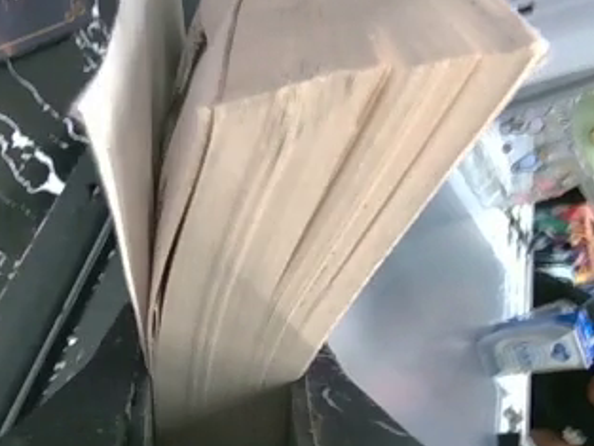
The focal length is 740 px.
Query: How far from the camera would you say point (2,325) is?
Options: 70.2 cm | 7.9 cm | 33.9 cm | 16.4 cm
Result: 33.9 cm
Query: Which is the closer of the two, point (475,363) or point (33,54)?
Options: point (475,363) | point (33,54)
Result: point (33,54)
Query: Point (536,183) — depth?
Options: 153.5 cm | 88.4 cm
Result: 88.4 cm
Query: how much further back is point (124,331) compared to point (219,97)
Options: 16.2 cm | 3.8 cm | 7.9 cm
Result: 3.8 cm
